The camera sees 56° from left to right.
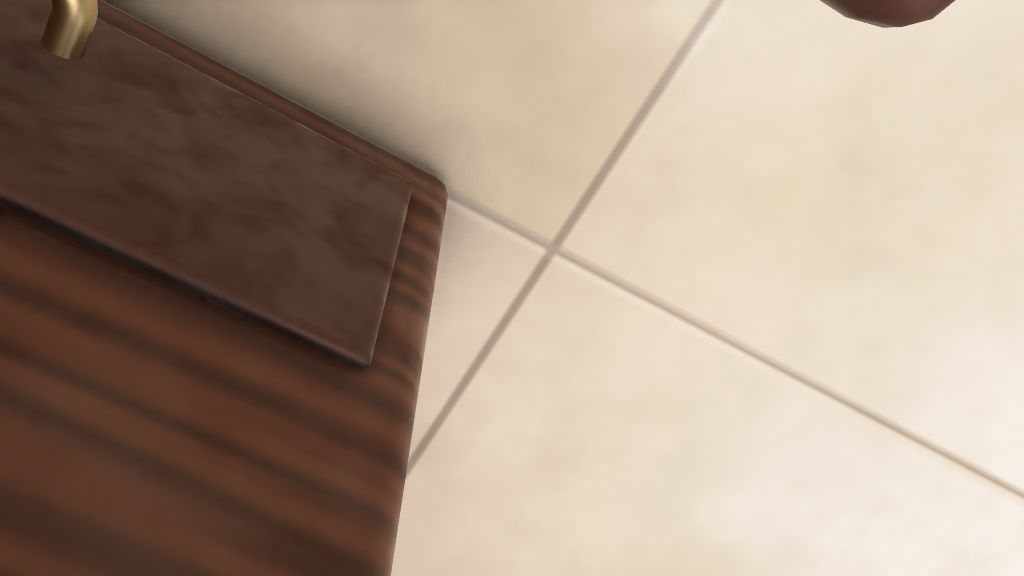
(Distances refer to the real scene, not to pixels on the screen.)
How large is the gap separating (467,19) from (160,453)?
1.019 ft

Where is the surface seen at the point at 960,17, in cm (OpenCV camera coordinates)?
(23.5, -14.2, 50.5)

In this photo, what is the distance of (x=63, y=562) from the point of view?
8.92 inches

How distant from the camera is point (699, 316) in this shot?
0.591 m

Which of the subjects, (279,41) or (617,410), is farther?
(617,410)

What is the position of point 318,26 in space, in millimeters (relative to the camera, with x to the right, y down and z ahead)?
(-102, -138, 507)

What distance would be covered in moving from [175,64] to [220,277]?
0.549 ft

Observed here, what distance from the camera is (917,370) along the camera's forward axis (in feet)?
2.001

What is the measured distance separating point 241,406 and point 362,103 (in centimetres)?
26.4

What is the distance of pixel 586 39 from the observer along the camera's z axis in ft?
1.675

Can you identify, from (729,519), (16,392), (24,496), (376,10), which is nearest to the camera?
(24,496)

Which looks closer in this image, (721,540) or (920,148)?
(920,148)

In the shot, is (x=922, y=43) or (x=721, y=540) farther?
(x=721, y=540)

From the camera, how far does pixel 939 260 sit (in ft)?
1.879

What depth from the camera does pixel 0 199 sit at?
316 millimetres

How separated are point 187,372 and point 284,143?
176 millimetres

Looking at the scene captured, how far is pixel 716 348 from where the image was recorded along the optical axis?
602mm

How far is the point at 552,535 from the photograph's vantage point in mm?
676

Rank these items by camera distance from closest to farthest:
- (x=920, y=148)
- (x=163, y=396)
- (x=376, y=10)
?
(x=163, y=396)
(x=376, y=10)
(x=920, y=148)

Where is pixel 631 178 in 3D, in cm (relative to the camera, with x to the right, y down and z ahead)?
(6.8, -6.2, 54.8)

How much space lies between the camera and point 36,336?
0.280m

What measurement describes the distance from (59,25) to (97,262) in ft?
0.350

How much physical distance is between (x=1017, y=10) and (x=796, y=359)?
232mm
